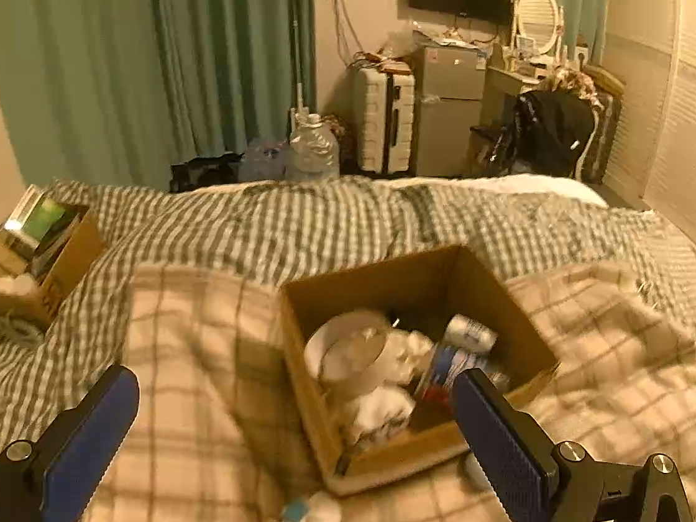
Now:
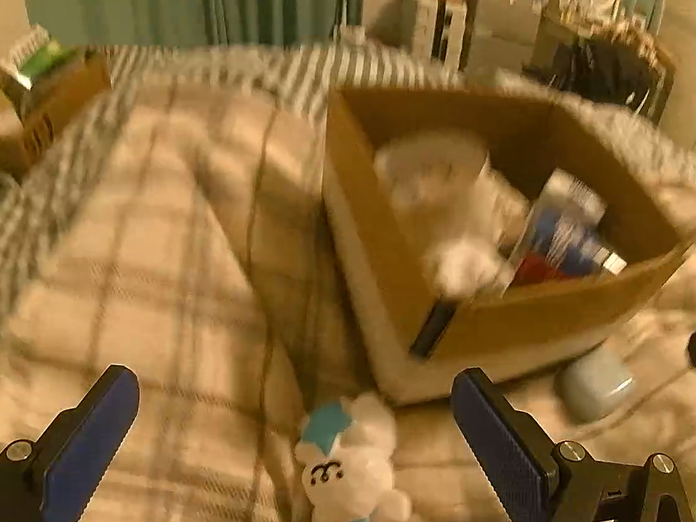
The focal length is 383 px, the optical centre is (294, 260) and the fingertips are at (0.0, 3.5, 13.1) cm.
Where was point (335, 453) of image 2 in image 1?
out of view
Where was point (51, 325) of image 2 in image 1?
[122, 474]
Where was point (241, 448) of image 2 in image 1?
out of view
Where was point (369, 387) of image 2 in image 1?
[321, 487]
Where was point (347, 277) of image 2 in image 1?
[302, 419]
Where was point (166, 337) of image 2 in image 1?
[194, 472]
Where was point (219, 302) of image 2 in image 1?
[222, 447]
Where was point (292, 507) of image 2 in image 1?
out of view
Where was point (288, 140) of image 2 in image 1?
[254, 311]
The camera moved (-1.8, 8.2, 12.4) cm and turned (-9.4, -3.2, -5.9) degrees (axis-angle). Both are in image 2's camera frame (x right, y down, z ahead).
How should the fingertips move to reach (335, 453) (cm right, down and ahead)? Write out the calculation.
Same point in image 1: out of view, so can't triangulate
Depth by eye ≈ 15.7 cm
Right of the camera ≈ 1.9 cm
Down from the camera ≈ 8.7 cm
Offset = (right, down, depth) - fingertips = (1.9, 8.7, 15.7) - (0.0, 3.5, 13.1) = (1.9, 5.2, 2.6) cm
If I closed now, would that point be between the fingertips? no
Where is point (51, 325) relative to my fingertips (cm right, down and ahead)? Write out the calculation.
Same point in image 1: (122, 474)
Lens distortion: too large to triangulate
Depth by eye ≈ 16.1 cm
Right of the camera ≈ -12.1 cm
Down from the camera ≈ 3.2 cm
Offset = (right, down, depth) - fingertips = (-12.1, 3.2, 16.1) - (0.0, 3.5, 13.1) = (-12.1, -0.3, 3.0) cm
If I closed now, would that point be between the fingertips? no
